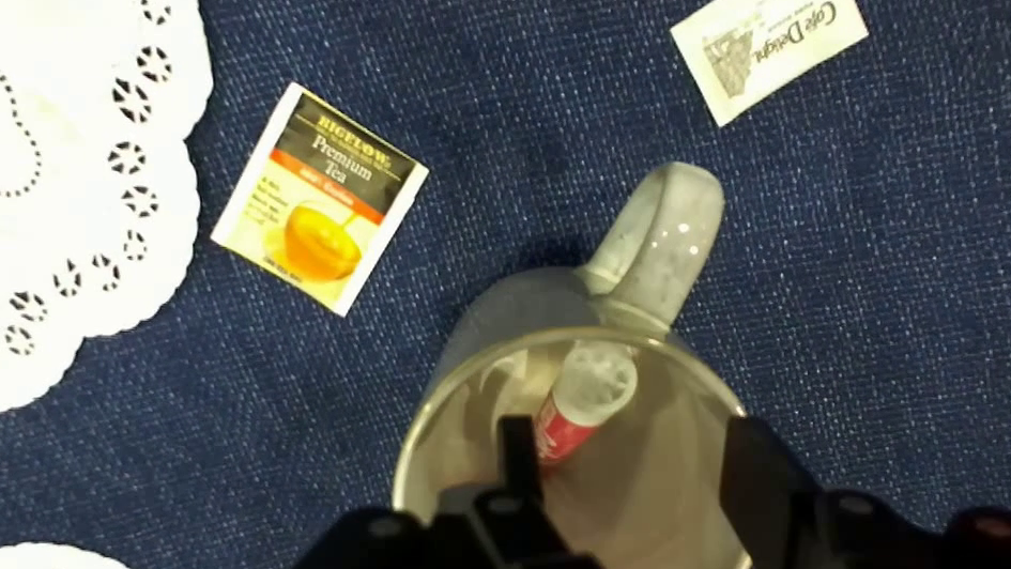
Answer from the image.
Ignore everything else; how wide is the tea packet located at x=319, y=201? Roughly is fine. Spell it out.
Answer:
fifty-seven millimetres
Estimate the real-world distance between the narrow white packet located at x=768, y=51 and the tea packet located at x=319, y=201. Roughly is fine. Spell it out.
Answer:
one hundred sixty-five millimetres
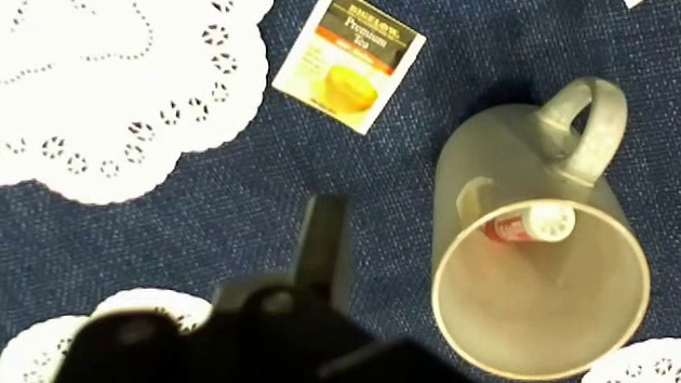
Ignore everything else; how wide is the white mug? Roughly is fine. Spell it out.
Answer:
eighty millimetres
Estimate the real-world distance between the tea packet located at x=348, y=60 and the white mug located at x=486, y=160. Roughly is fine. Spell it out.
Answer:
ninety-eight millimetres
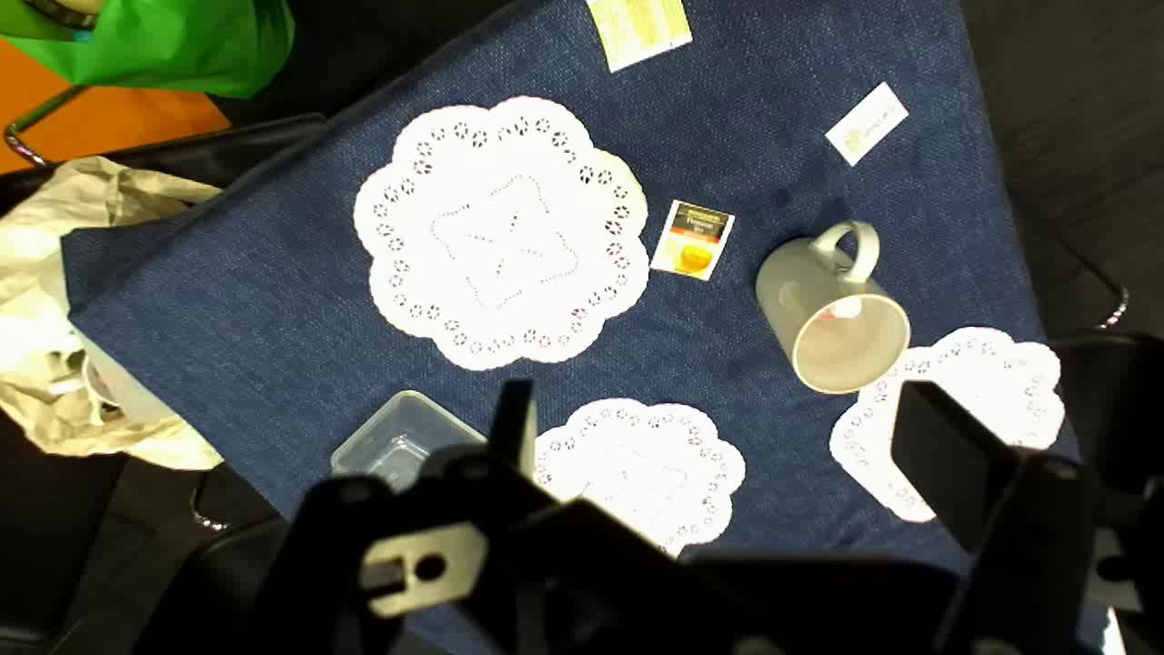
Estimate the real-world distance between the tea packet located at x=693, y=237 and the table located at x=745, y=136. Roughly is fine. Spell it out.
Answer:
ninety-three millimetres
